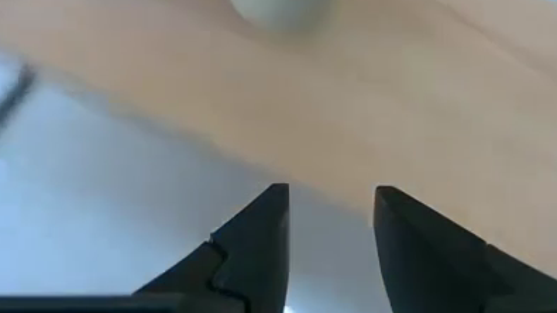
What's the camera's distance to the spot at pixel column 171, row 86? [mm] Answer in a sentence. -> It's about 209 mm away.
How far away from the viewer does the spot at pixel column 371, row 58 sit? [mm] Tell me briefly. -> Around 241 mm.
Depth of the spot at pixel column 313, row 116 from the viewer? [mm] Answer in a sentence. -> I'd estimate 220 mm.
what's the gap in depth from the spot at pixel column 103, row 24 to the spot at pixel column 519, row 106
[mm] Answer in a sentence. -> I'd say 37 mm.
